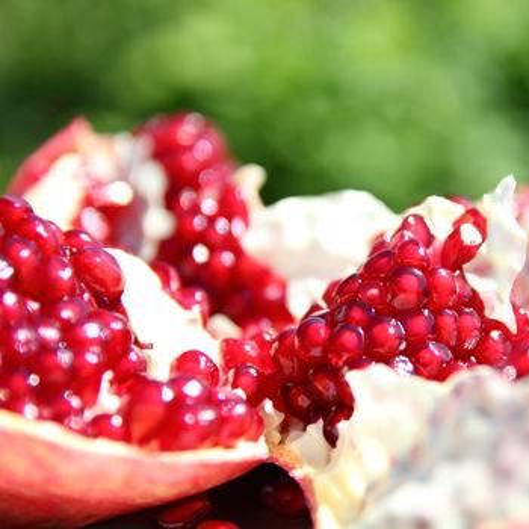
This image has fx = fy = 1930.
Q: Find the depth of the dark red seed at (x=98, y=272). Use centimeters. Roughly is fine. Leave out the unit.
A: 35
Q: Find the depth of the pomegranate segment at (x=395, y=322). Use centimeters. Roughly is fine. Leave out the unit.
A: 35
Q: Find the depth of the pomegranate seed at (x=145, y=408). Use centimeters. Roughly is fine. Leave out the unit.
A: 33
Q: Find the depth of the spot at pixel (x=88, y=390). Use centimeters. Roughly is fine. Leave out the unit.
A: 33
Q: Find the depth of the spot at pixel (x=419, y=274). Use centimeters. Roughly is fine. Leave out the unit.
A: 35
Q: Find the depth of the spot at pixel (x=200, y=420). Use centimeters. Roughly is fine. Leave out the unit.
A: 33
